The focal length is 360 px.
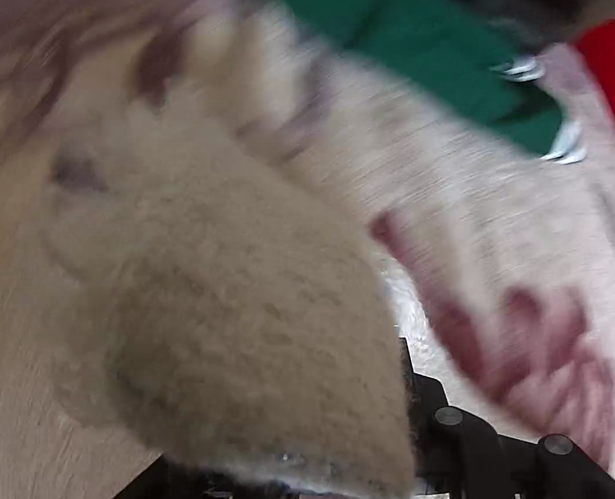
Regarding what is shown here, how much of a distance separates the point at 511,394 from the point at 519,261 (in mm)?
113

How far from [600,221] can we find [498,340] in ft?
1.077

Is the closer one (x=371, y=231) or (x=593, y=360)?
(x=371, y=231)

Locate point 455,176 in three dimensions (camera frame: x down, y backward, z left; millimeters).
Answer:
(-57, -255, -112)

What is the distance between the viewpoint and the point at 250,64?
214mm

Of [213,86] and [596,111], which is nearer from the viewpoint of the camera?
[213,86]

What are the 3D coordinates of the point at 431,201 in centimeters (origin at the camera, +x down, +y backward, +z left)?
(-3.3, -23.6, -8.5)

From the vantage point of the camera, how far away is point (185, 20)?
20.9cm

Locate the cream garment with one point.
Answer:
(227, 323)

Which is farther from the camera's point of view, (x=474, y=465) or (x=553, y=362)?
(x=553, y=362)

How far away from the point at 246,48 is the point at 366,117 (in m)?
0.098

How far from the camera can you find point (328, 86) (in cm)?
23.0

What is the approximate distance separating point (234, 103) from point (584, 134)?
0.567 m

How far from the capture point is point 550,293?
278 mm

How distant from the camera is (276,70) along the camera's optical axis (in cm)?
21.8

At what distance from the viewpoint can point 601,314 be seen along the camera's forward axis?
32.7cm

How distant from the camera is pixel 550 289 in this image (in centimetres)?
27.9

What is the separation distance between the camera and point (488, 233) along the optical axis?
0.255 meters
